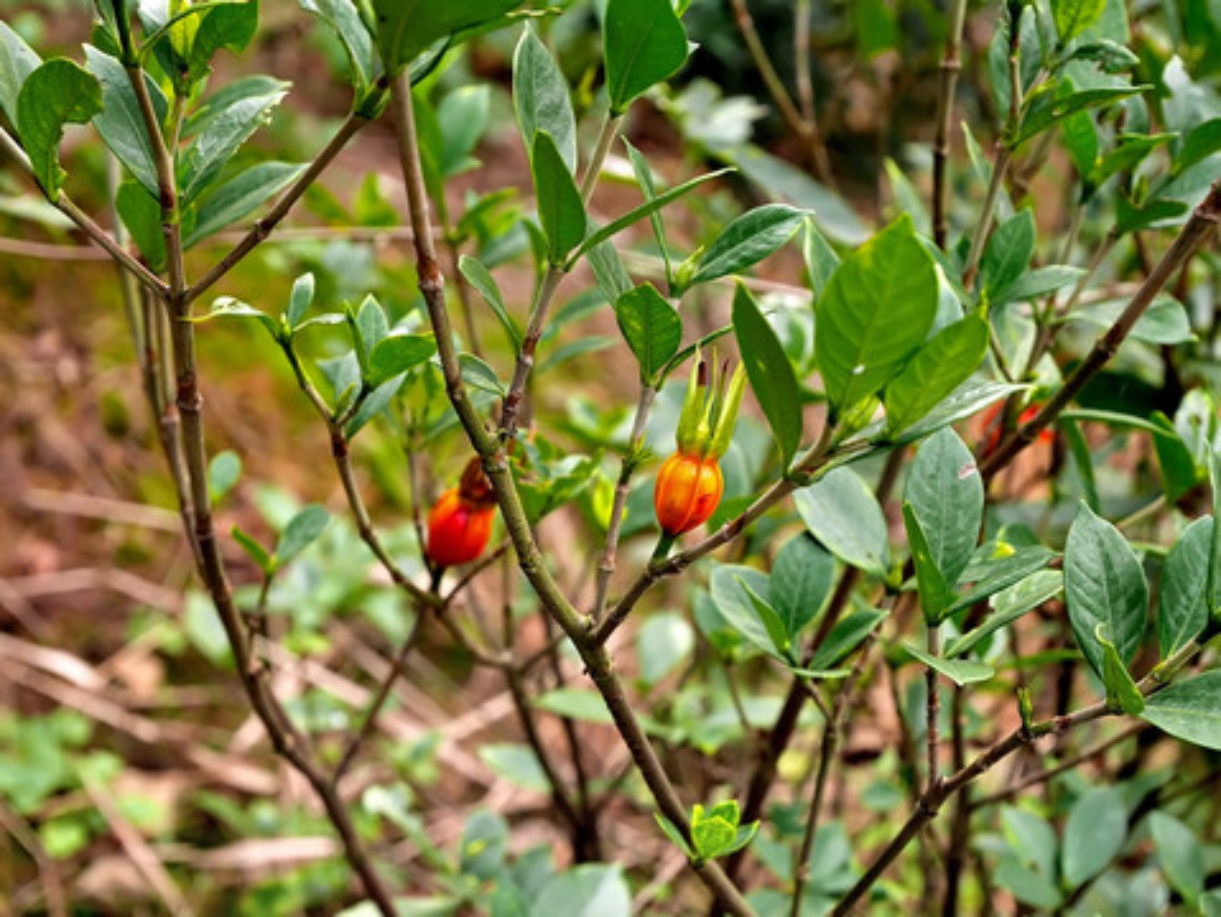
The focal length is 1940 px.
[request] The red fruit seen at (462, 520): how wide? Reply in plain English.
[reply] The red fruit seen at (462, 520) measures 1.6 centimetres across.
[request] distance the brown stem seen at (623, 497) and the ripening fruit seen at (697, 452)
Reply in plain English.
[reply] The Euclidean distance from the brown stem seen at (623, 497) to the ripening fruit seen at (697, 452) measures 2.8 centimetres.
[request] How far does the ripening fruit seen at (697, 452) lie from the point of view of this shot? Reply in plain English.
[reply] The distance between the lens and the ripening fruit seen at (697, 452) is 38.9 centimetres.
